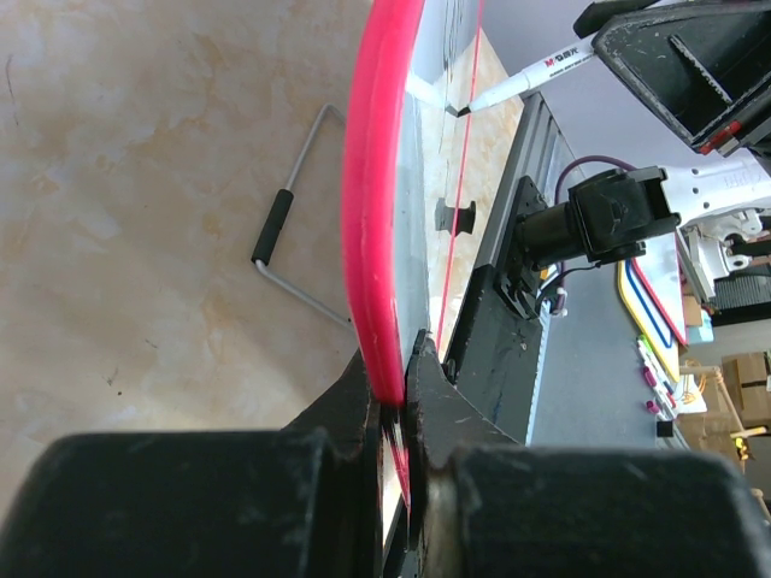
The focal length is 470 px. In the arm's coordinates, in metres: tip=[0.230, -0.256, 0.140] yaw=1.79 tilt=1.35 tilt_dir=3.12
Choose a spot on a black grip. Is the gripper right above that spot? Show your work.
Black grip: at (274, 223)
Spot straight below the gripper: (208, 394)
Offset right in the image ≈ 0.023 m
Offset up in the image ≈ 0.104 m
Image right, in the arm's axes = (cos(yaw), sin(yaw)) = (cos(1.79), sin(1.79)) = (-0.217, 0.976)
Image up, in the arm's axes = (-sin(yaw), cos(yaw)) = (-0.976, -0.217)
Move = offset right * image right + offset up * image up = 0.023 * (-0.217, 0.976) + 0.104 * (-0.976, -0.217) = (-0.106, 0.000) m
Target = tip + move = (0.230, -0.256) + (-0.106, 0.000) = (0.124, -0.256) m
Length of the move = sqrt((-0.106)^2 + 0.000^2) = 0.106 m
Lined up (within 0.02 m)? 0.106 >= 0.02, so no
